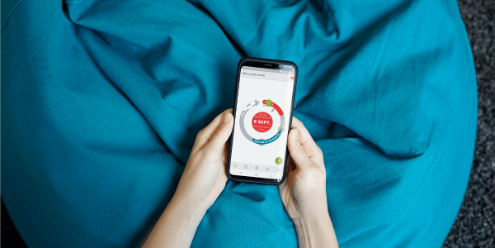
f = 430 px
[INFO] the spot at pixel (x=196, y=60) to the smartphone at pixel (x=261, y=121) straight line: 5 inches.
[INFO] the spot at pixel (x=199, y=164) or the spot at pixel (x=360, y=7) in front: The spot at pixel (x=199, y=164).
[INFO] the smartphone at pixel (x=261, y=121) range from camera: 21 inches.
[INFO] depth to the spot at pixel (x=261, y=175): 21 inches.
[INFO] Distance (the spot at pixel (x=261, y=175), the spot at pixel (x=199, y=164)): 3 inches.
